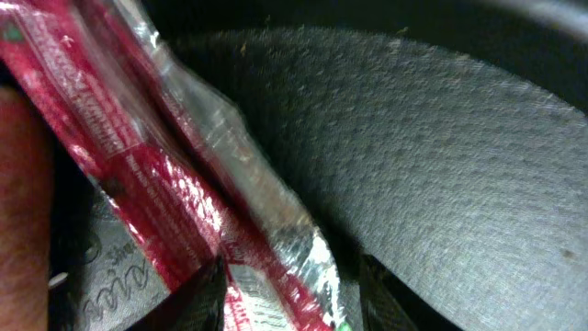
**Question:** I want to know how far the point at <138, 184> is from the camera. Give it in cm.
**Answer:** Approximately 10 centimetres.

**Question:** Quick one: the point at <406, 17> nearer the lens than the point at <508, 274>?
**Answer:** Yes

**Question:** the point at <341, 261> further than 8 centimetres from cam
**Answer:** Yes

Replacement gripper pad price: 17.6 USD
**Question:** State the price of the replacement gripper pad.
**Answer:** 17.6 USD

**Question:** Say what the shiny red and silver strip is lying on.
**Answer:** A dark, curved-edged surface

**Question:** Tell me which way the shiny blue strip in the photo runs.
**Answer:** The strip is red and silver, not blue; it runs diagonally from upper left to lower centre.

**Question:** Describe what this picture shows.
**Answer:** A blurry close-up shows a shiny red and silver strip lying diagonally on a dark surface with a curved edge, with a brownish-orange object at the left and dark gripper tips at the bottom.

